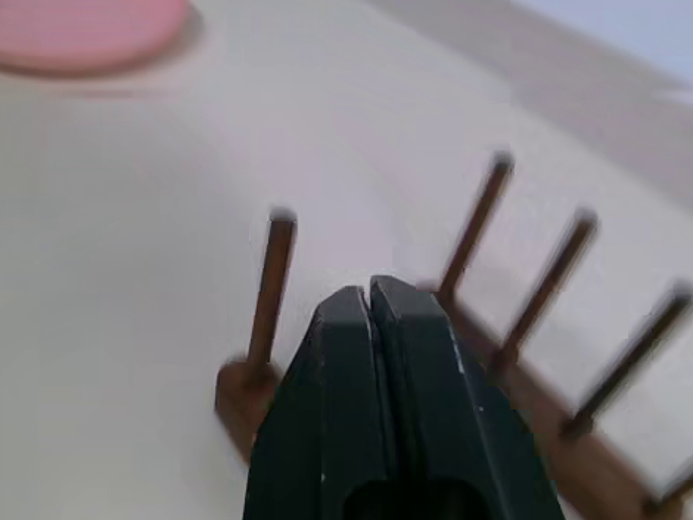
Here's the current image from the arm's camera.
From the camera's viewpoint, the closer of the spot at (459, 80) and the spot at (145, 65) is the spot at (145, 65).
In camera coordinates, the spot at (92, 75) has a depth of 38 centimetres.
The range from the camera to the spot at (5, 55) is 33 centimetres.
